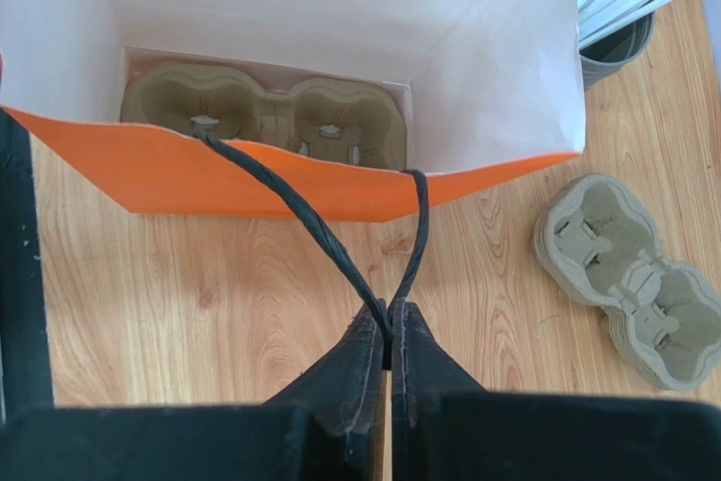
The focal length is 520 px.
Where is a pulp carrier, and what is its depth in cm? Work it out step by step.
Location: (266, 114)
Edge pixels: (127, 87), (405, 131)
Apparent span = √((405 - 127)² + (131 - 87)²) = 281 px
Actual span ≈ 20.7 cm
Depth = focal length · actual span / apparent span = 520 · 20.7 / 281 = 38.3 cm
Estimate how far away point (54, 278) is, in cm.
39.2
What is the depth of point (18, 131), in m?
0.403
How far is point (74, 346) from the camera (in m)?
0.390
